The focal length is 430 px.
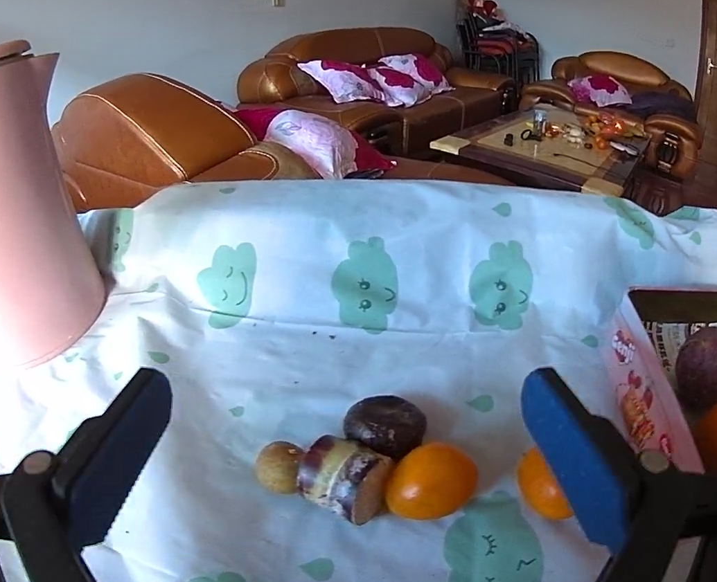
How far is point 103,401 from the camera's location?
0.210 meters

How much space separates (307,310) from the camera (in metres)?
0.284

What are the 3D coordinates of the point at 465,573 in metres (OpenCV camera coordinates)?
(0.045, 0.121, 0.147)

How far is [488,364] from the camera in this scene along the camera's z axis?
240mm

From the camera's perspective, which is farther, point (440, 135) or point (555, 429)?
point (440, 135)

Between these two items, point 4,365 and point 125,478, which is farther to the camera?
point 4,365

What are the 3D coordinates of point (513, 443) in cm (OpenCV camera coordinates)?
(8.0, 8.0, 19.9)

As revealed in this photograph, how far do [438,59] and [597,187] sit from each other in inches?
99.28

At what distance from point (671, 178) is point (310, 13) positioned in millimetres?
2953

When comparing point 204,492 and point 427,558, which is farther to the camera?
point 204,492

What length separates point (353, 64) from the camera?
90.22 inches

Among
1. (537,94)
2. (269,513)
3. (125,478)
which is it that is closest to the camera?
(125,478)

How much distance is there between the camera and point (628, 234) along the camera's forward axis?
26.2 centimetres

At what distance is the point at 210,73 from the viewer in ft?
7.111

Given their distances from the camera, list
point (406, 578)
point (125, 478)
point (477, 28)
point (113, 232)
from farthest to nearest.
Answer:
point (477, 28) → point (113, 232) → point (406, 578) → point (125, 478)

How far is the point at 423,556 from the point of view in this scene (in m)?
0.156

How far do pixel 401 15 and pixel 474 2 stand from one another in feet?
2.899

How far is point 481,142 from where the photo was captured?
1.616 meters

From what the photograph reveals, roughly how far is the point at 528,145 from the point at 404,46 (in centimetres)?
187.5

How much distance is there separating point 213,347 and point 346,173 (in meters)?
1.106

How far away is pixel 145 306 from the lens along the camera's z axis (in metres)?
0.277

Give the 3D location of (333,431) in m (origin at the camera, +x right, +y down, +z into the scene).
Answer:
(-0.013, 0.074, 0.213)

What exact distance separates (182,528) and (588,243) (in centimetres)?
29.7
